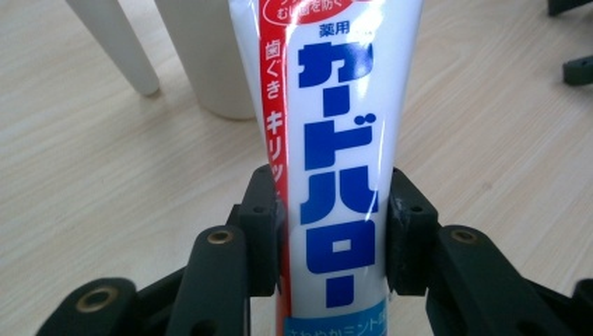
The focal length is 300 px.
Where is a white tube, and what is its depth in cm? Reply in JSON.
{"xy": [99, 13], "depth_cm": 14.6}
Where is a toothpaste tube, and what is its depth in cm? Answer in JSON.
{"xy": [326, 48], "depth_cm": 7.8}
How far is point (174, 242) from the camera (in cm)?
17.3
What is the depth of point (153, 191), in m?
0.184
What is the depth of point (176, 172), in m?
0.189
